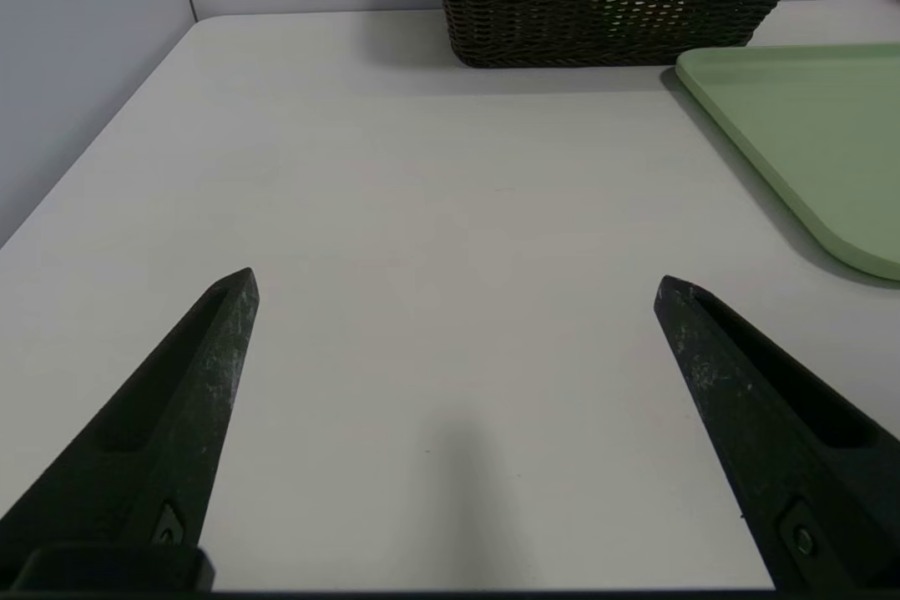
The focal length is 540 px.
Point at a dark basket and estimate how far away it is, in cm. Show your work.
Location: (505, 32)
Endpoints: (449, 33), (751, 33)
Span in pixels = 751 - 449 = 302 px
True span ≈ 23.5 cm
Distance = focal length × true span / span in pixels = 540 × 23.5 / 302 = 42.0 cm
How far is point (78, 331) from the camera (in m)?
0.242
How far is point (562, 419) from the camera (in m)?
0.202
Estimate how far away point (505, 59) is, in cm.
43.2
